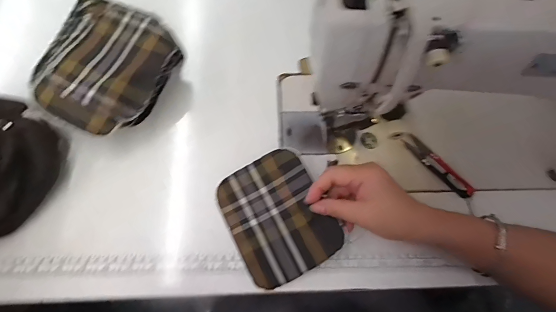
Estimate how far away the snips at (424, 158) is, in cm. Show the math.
Endpoints: (403, 138), (470, 197)
True span: about 11.6 cm
Span in the image = sqrt((470 - 403)^2 + (197 - 138)^2) = 89 px
Focal length: about 340 px
Depth = focal length * true span / span in the image = 340 * 11.6 / 89 = 44.3 cm
